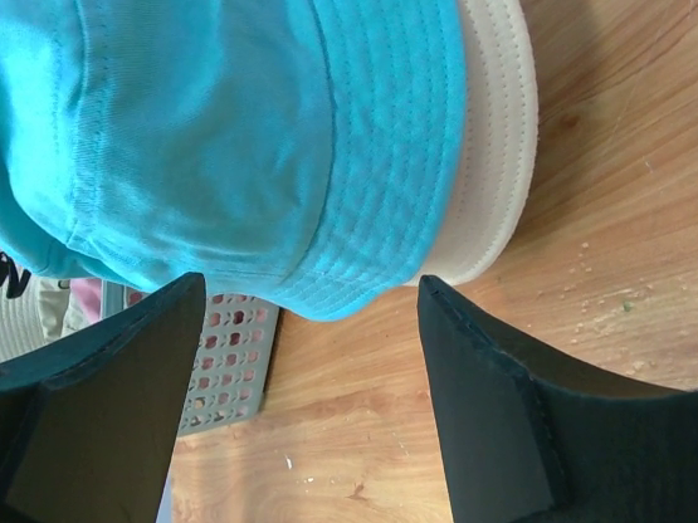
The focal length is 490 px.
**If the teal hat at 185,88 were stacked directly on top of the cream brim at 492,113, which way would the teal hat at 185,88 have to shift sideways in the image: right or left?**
Right

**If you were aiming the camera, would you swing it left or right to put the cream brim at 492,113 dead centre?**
Right

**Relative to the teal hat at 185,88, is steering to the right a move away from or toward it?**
Away from

